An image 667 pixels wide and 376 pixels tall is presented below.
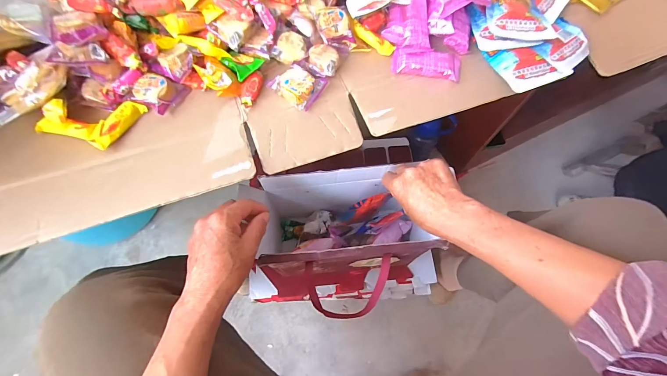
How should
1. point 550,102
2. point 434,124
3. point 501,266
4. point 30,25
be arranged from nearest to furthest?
point 501,266 < point 30,25 < point 434,124 < point 550,102

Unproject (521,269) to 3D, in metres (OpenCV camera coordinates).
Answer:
(0.181, 0.078, 0.305)

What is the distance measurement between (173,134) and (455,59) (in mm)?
387

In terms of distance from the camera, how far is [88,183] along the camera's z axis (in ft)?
1.166

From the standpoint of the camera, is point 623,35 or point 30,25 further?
point 623,35

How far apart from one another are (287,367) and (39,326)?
622 mm

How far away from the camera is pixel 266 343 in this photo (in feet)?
2.325

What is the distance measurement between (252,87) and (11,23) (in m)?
0.291

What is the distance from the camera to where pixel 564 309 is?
0.925ft

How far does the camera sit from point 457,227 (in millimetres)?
348

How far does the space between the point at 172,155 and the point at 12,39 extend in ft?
0.860

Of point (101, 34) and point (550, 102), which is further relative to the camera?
point (550, 102)

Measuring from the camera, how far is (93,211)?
346mm

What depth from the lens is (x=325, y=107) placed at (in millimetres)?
417

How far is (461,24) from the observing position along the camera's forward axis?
452 mm

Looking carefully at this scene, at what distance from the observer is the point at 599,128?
105.4cm

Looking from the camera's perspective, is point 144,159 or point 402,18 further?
point 402,18

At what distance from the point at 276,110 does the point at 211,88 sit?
84 mm

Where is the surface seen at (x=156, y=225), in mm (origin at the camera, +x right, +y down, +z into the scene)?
(-455, 97, 816)

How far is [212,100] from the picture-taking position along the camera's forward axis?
0.404 metres

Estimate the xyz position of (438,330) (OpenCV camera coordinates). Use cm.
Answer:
(24.5, 33.3, 73.8)

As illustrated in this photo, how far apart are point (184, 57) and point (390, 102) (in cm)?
26.3

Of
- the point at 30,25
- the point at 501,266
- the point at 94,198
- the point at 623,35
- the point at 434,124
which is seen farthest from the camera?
the point at 434,124
